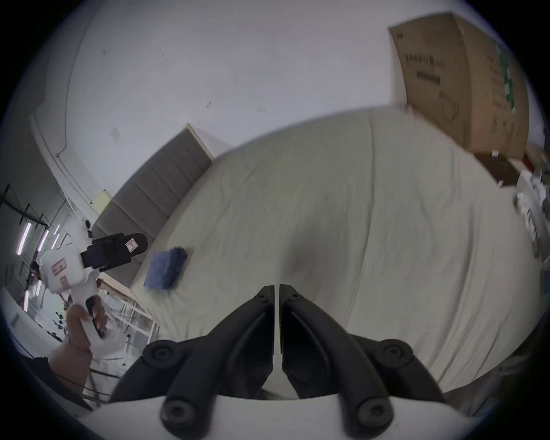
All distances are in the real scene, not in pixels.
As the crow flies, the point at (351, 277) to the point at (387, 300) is 7.9cm.
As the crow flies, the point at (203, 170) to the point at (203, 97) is 56.5cm.
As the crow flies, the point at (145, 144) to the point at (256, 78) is 138.0cm.
